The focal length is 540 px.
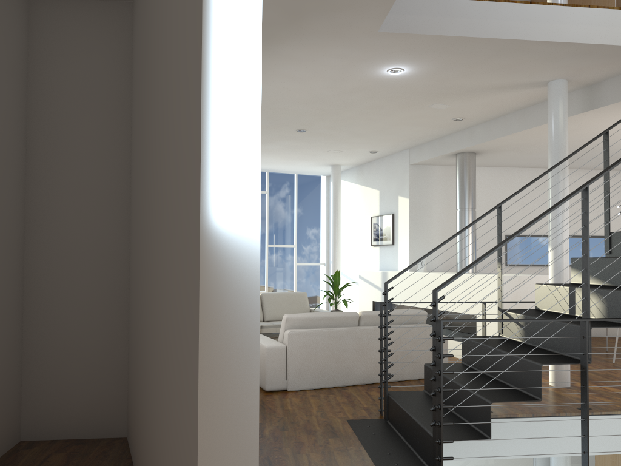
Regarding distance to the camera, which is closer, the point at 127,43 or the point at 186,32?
the point at 186,32

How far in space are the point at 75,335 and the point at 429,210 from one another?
4.91 metres

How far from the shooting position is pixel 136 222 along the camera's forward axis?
2570 mm

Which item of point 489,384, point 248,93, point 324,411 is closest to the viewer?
point 248,93

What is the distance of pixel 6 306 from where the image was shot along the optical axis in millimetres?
2691

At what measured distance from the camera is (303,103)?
4898 millimetres

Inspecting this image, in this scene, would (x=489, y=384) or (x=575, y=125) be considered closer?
(x=489, y=384)

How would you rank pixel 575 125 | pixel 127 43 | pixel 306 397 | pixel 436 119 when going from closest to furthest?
1. pixel 127 43
2. pixel 306 397
3. pixel 575 125
4. pixel 436 119

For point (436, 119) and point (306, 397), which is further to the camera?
point (436, 119)

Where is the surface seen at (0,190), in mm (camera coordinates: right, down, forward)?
(-1506, -277, 2616)

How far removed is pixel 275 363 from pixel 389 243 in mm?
3628

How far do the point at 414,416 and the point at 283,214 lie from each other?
20.5 feet

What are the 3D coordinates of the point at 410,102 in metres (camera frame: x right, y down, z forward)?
(0.90, -1.30, 4.85)

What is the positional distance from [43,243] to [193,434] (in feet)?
7.05

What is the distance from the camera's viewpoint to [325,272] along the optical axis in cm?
900

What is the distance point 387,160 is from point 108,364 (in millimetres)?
5220

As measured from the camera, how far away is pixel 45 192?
9.57 feet

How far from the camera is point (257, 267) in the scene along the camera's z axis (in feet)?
3.89

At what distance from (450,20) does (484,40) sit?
0.27 metres

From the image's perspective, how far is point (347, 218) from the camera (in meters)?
8.39

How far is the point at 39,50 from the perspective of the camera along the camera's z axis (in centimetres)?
293

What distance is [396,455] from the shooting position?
2.68 meters

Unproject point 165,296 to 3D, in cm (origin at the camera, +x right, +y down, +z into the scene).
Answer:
(-43, 15, 161)
